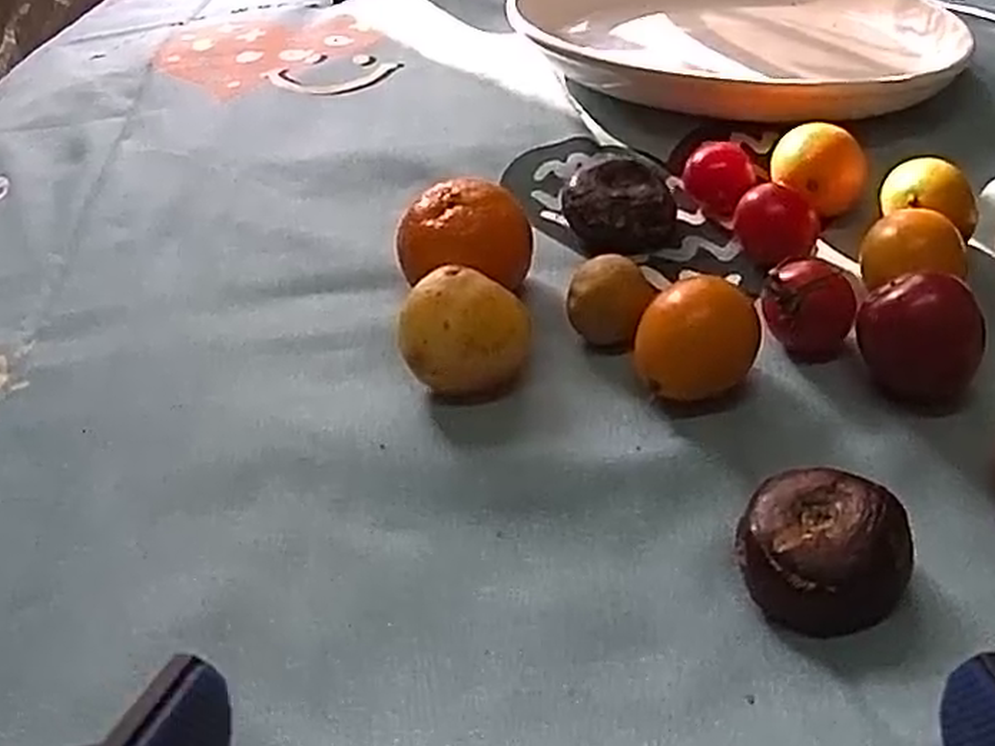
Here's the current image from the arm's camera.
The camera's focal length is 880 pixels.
- In terms of width, is the dark brown fruit seen at (821, 550) smaller than 20 millimetres? Write 1 for yes and 0 for no.
- 0
- right or left: to end up in the horizontal centre of the frame, which way does the dark brown fruit seen at (821, 550) move?
- left
